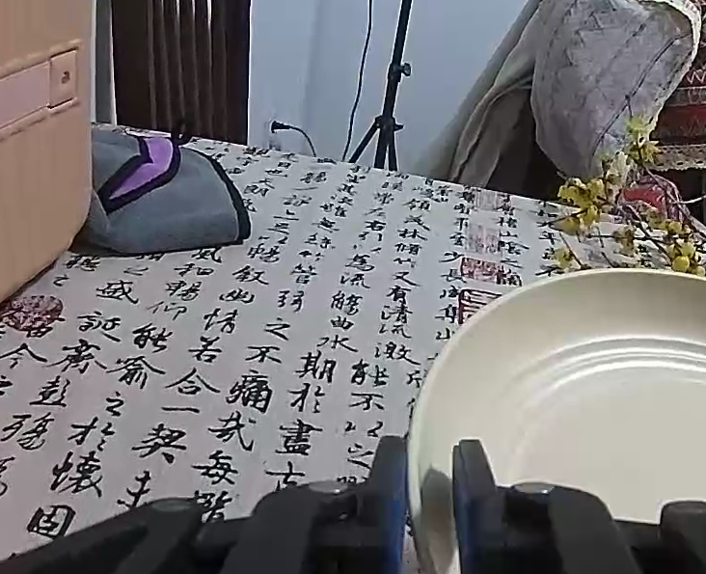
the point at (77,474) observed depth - 296 millimetres
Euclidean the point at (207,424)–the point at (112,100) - 565 millimetres
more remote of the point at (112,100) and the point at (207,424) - the point at (112,100)
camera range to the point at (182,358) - 381 millimetres
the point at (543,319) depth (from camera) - 210 millimetres
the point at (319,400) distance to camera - 366 millimetres
